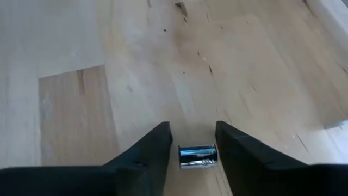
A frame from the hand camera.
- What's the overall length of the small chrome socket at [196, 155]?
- 2 centimeters
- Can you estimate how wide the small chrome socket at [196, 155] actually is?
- 1 centimeter
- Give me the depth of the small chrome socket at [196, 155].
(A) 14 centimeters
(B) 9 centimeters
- (B)
